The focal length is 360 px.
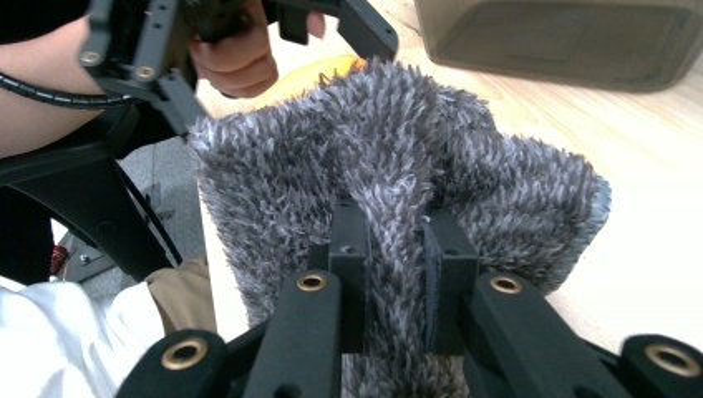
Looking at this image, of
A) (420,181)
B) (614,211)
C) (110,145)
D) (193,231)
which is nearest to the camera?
(420,181)

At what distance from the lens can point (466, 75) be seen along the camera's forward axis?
12.52 inches

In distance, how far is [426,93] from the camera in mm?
86

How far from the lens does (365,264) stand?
0.074 m

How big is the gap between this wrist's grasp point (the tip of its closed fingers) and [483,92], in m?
0.231

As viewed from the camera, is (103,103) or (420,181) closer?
(420,181)

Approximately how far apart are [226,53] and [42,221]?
1360 mm

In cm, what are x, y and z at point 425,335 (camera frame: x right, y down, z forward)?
(1.7, 3.1, 8.2)

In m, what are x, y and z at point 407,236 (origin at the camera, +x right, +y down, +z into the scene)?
(0.013, 0.009, 0.082)

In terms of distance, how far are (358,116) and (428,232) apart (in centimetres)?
3.2

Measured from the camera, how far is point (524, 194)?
0.090 metres

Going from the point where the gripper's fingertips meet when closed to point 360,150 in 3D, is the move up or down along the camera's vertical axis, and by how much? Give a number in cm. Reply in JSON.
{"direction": "up", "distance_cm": 1.8}

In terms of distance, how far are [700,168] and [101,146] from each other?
1.498 ft

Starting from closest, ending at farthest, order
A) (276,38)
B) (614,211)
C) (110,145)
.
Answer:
1. (614,211)
2. (110,145)
3. (276,38)

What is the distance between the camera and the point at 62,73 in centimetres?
27.0

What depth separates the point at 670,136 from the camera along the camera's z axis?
0.735 ft

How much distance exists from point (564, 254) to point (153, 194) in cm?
159.8

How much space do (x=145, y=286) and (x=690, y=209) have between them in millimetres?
431

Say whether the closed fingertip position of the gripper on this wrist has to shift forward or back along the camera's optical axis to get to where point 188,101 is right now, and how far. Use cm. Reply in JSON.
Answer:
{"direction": "forward", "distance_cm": 3.2}

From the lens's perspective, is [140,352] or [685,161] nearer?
[685,161]

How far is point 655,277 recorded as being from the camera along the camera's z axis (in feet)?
0.577

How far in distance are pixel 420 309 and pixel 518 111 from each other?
0.239m

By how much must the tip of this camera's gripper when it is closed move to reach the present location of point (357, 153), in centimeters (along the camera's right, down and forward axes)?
(-0.7, -1.8, -2.5)

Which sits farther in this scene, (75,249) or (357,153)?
(75,249)

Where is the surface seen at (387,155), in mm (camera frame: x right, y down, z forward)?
(8, -10, 85)

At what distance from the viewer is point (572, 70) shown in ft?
0.922

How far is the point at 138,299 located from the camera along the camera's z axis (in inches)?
13.55
